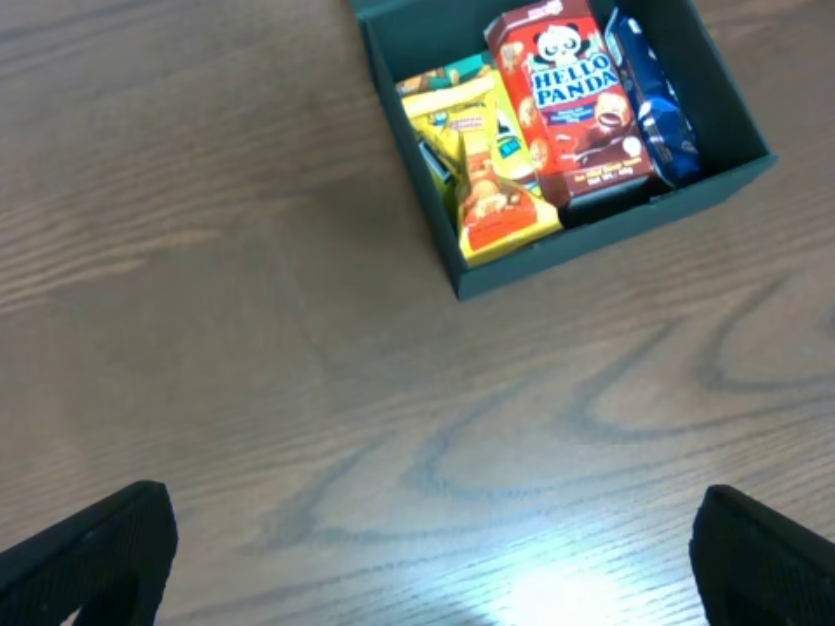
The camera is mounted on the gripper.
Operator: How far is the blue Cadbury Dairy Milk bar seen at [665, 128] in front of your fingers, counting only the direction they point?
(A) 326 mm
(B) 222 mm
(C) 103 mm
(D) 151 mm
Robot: (A)
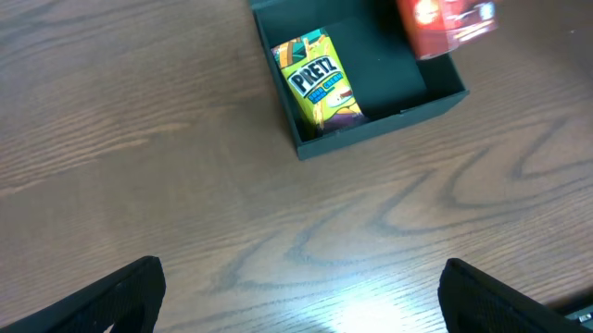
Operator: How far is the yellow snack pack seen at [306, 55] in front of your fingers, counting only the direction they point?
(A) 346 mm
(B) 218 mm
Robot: (A)
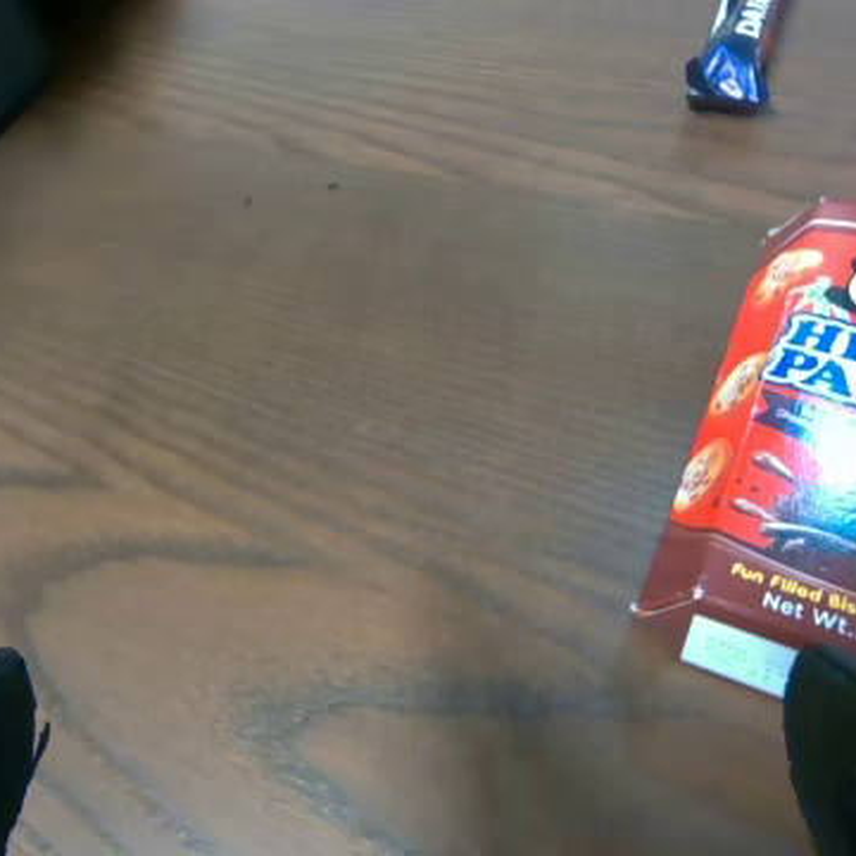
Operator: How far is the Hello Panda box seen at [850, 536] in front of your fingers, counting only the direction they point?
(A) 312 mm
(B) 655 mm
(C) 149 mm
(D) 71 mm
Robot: (D)
